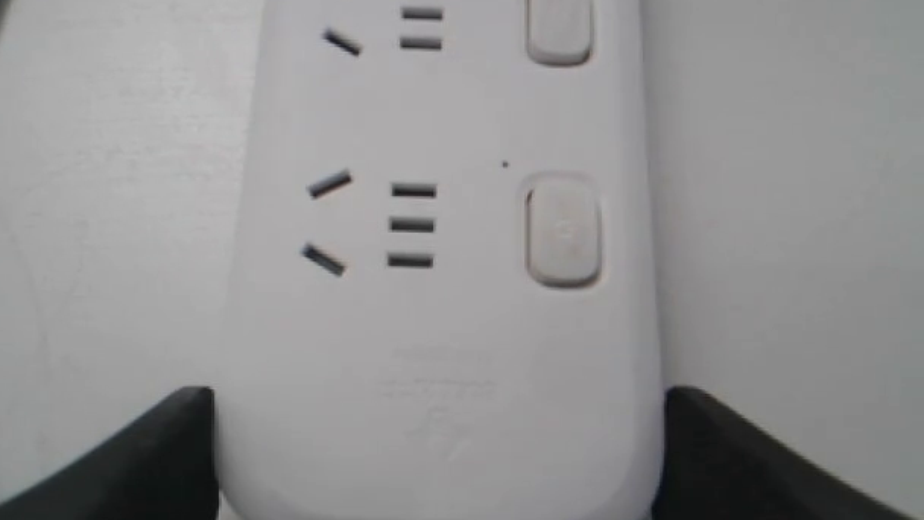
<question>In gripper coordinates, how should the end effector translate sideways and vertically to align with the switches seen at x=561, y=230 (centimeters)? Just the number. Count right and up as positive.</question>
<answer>1.9, 3.5</answer>
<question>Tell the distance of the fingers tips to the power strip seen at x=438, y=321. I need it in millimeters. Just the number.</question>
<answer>24</answer>
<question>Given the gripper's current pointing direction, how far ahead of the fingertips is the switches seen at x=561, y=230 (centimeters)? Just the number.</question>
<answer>1.6</answer>
